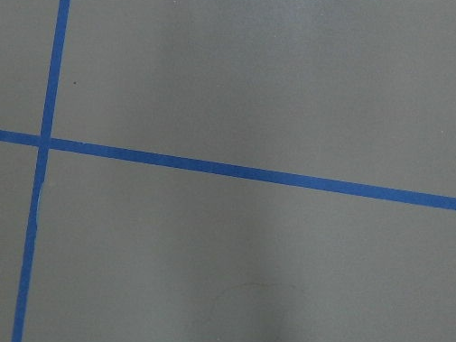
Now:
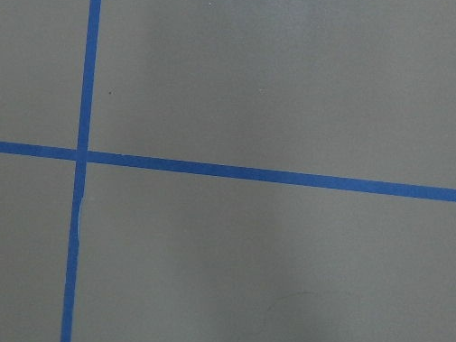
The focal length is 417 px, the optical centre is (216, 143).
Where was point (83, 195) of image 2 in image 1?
[44, 180]
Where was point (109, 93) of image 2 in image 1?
[74, 83]
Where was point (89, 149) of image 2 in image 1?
[52, 136]
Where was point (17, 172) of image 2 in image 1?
out of view
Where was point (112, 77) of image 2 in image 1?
[78, 67]
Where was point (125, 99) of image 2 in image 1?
[89, 89]
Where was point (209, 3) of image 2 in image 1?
[175, 0]
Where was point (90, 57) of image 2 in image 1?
[58, 47]
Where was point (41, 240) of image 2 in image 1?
[0, 223]
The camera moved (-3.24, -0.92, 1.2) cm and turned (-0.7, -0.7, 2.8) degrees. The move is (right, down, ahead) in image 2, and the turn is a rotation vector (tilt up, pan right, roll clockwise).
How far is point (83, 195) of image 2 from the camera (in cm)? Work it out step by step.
In image 1: (44, 180)
Lens distortion: small
Corrected for the turn = (44, 180) rotated by (0.7, 0.7, -2.8) degrees = (52, 183)
Shift in x = 52 - 83 = -31 px
Pixels from centre = 52 - 216 = -164 px
Depth = (focal length * move right - pixels from centre * move ahead) / shift = (417 * (-3.24) - (-164) * 1.2) / (-31) = (-1351.08 - (-196.8)) / (-31) = -1154.28 / (-31) = 37.2 cm
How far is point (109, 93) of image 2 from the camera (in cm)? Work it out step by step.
In image 1: (74, 83)
Lens distortion: small
Corrected for the turn = (74, 83) rotated by (0.7, 0.7, -2.8) degrees = (77, 85)
Shift in x = 77 - 109 = -32 px
Pixels from centre = 77 - 216 = -139 px
Depth = (focal length * move right - pixels from centre * move ahead) / shift = (417 * (-3.24) - (-139) * 1.2) / (-32) = (-1351.08 - (-166.8)) / (-32) = -1184.28 / (-32) = 37.0 cm
